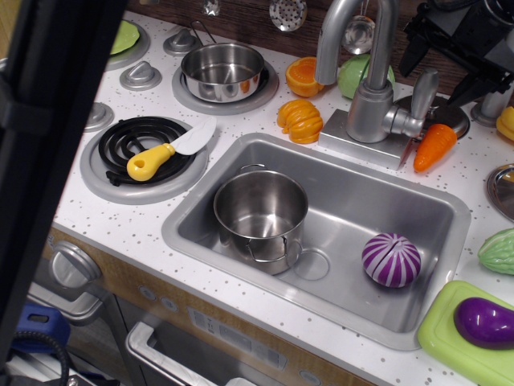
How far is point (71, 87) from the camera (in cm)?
13.5
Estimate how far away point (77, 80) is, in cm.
13.5
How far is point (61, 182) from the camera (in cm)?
15.1
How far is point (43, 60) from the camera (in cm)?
12.5
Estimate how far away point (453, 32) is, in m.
0.396
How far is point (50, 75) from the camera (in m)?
0.129
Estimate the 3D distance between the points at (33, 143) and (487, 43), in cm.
36.0
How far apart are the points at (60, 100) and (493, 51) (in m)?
0.371
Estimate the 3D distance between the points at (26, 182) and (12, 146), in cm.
1.3
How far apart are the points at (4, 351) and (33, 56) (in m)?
0.112
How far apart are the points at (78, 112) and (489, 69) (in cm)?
37.9
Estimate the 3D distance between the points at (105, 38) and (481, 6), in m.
0.330
